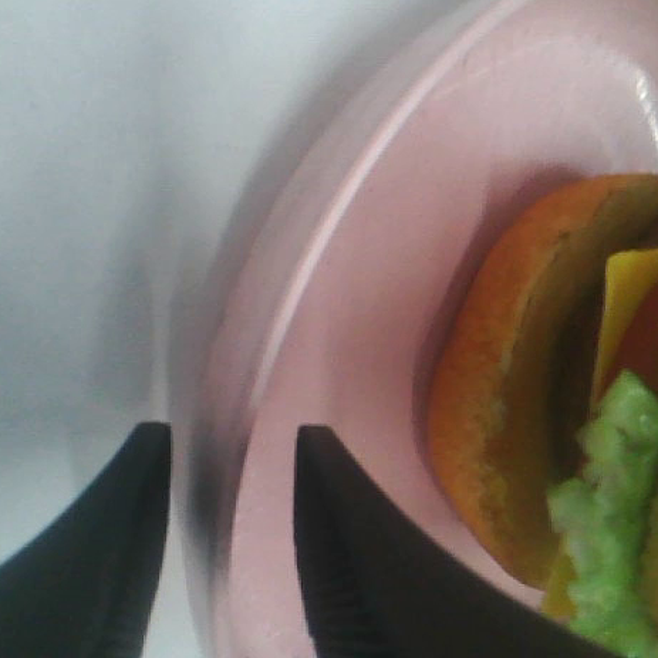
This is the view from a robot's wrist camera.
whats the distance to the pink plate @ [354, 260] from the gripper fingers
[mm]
50
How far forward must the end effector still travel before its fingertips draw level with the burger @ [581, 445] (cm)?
1.4
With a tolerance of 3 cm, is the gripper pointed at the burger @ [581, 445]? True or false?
False.
